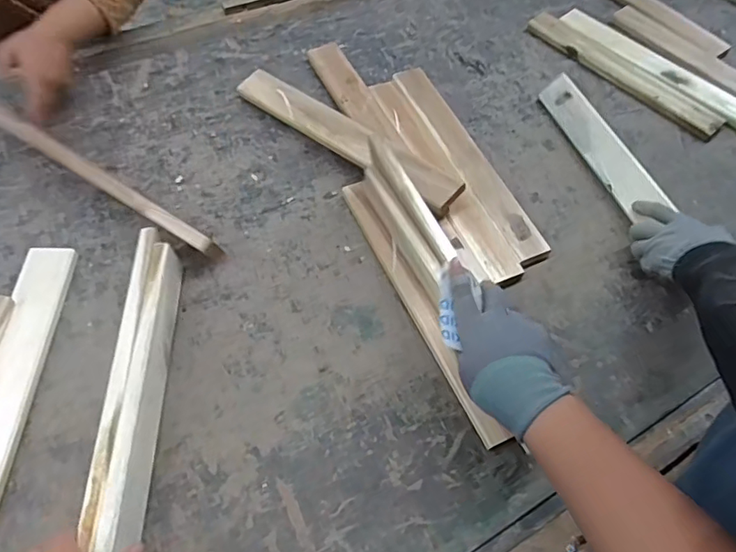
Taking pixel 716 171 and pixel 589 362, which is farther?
pixel 716 171

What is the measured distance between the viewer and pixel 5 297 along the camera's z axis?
586mm

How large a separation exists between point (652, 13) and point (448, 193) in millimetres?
678

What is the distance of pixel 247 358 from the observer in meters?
0.590

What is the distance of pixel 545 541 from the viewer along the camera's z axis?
0.488 meters

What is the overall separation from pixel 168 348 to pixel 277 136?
1.120 feet

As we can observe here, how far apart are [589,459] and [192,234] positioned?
0.462 meters

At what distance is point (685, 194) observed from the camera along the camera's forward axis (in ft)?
2.480

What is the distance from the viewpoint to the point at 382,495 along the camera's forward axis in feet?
1.685

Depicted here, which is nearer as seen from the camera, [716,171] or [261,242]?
[261,242]

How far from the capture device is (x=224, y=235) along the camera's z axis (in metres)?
0.676

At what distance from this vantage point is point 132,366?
528 millimetres

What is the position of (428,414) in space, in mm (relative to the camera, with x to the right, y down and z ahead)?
(63, 144, 558)

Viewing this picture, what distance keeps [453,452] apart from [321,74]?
58.0 centimetres

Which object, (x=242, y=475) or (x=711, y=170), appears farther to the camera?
(x=711, y=170)

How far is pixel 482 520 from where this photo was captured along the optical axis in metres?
0.495

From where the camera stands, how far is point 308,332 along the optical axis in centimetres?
60.9

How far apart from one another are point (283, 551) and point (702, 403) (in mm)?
445

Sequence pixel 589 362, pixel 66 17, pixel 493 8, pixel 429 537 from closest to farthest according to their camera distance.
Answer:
pixel 429 537 → pixel 589 362 → pixel 66 17 → pixel 493 8

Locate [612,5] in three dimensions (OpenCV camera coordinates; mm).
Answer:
(464, -512, 998)

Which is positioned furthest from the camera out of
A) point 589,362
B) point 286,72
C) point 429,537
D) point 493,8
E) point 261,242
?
point 493,8

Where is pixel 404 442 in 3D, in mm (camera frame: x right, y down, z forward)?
(37, 169, 542)

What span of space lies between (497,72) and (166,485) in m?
0.761
